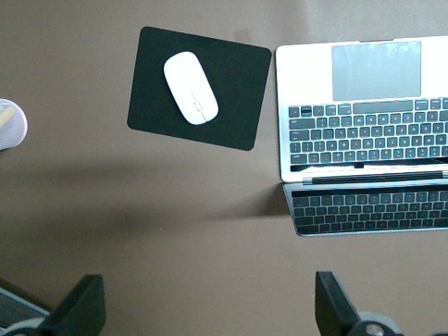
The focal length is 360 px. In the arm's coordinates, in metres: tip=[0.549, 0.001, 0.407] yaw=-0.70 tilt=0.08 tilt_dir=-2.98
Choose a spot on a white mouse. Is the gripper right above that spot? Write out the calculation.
White mouse: pixel (189, 85)
Where the gripper would land: (241, 145)
Offset right in the picture ≈ -0.077 m
Offset up in the picture ≈ 0.096 m
Picture right, in the arm's axes = (cos(yaw), sin(yaw)) = (cos(-0.70), sin(-0.70)) = (0.765, -0.644)
Picture up, in the arm's axes = (-sin(yaw), cos(yaw)) = (0.644, 0.765)
Move = offset right * picture right + offset up * picture up = -0.077 * (0.765, -0.644) + 0.096 * (0.644, 0.765) = (0.003, 0.123) m
Goal = tip + move = (0.549, 0.001) + (0.003, 0.123) = (0.552, 0.124) m
Length of the move = sqrt(0.003^2 + 0.123^2) = 0.123 m
Lined up (within 0.02 m)? 0.123 >= 0.02, so no
